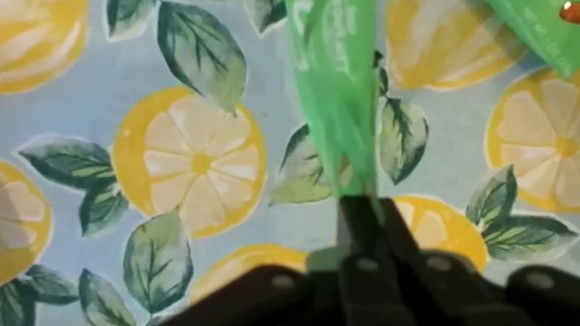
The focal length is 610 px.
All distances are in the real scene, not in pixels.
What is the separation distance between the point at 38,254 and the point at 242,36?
15.7 cm

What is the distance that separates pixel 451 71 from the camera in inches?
11.06

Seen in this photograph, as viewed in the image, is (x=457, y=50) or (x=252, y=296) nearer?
(x=252, y=296)

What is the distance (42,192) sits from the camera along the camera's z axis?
0.987 ft

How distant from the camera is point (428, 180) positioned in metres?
0.301

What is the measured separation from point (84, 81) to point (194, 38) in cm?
5.6

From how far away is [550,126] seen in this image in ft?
0.957

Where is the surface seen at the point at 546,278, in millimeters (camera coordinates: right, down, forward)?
(50, 23, 123)

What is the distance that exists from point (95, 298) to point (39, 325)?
3.7 centimetres

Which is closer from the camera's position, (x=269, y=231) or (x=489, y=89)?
(x=489, y=89)

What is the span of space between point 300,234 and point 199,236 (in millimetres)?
52

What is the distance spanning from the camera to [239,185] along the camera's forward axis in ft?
0.987

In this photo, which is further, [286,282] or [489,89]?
[489,89]

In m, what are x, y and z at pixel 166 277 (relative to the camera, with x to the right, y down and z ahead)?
(-0.065, 0.061, 0.320)

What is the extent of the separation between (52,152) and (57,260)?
6.1cm

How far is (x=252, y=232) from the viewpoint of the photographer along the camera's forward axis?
311 millimetres

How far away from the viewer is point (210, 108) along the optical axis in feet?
0.937

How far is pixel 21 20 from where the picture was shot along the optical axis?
26.9 cm

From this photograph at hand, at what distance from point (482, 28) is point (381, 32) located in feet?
0.144

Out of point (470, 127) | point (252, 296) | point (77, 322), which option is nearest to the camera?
point (252, 296)

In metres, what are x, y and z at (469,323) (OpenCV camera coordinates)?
(0.029, 0.026, 0.102)

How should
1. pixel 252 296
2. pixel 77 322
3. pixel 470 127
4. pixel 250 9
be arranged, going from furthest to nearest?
pixel 77 322, pixel 470 127, pixel 250 9, pixel 252 296

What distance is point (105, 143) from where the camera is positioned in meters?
0.292
